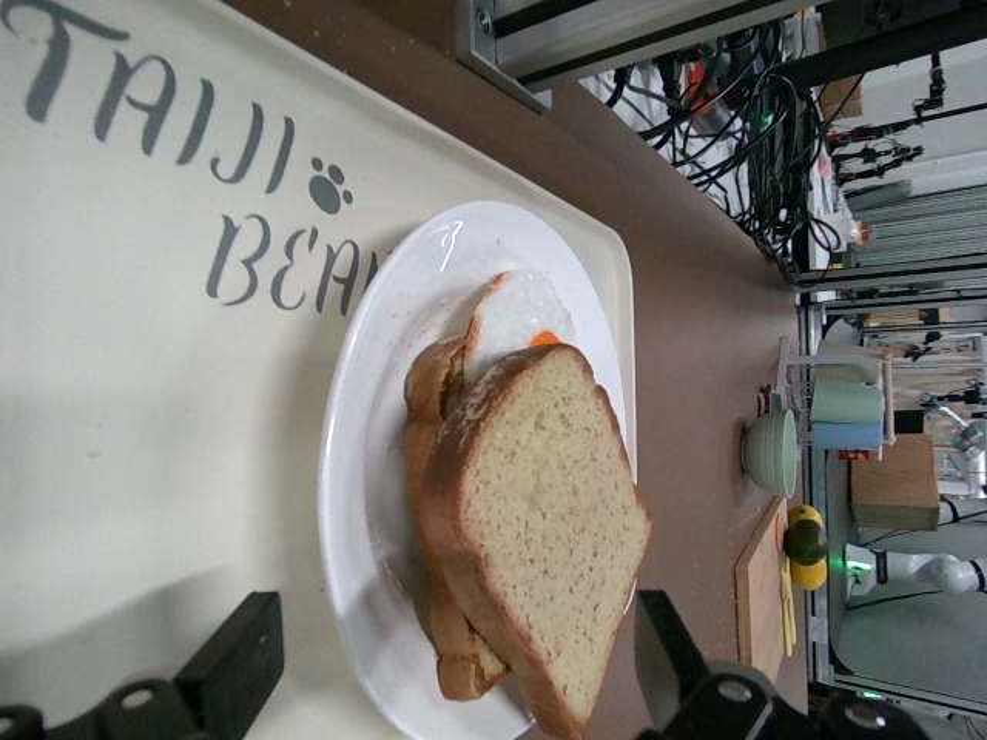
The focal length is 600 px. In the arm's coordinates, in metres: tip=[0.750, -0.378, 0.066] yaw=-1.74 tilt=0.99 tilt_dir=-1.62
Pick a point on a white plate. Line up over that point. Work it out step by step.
White plate: pixel (423, 293)
Where the gripper would land: (353, 576)
Error right in the image ≈ 0.045 m
Error up in the image ≈ 0.095 m
Image right, in the arm's axes = (cos(yaw), sin(yaw)) = (cos(-1.74), sin(-1.74)) = (-0.168, -0.986)
Image up, in the arm's axes = (-sin(yaw), cos(yaw)) = (0.986, -0.168)
Move = error right × image right + error up × image up = 0.045 × (-0.168, -0.986) + 0.095 × (0.986, -0.168) = (0.086, -0.060) m
Goal = tip + move = (0.750, -0.378) + (0.086, -0.060) = (0.836, -0.438) m
Length of the move = √(0.086² + (-0.060)²) = 0.105 m
Lined up to begin with (within 0.02 m)? 0.105 ≥ 0.02, so no
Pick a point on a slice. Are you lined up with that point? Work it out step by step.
Slice: pixel (535, 523)
Where the gripper would land: (353, 576)
Error right in the image ≈ 0.060 m
Error up in the image ≈ 0.008 m
Image right, in the arm's axes = (cos(yaw), sin(yaw)) = (cos(-1.74), sin(-1.74)) = (-0.168, -0.986)
Image up, in the arm's axes = (-sin(yaw), cos(yaw)) = (0.986, -0.168)
Move = error right × image right + error up × image up = 0.060 × (-0.168, -0.986) + 0.008 × (0.986, -0.168) = (-0.002, -0.061) m
Goal = tip + move = (0.750, -0.378) + (-0.002, -0.061) = (0.748, -0.439) m
Length of the move = √((-0.002)² + (-0.061)²) = 0.061 m
Lined up (within 0.02 m)? 0.061 ≥ 0.02, so no
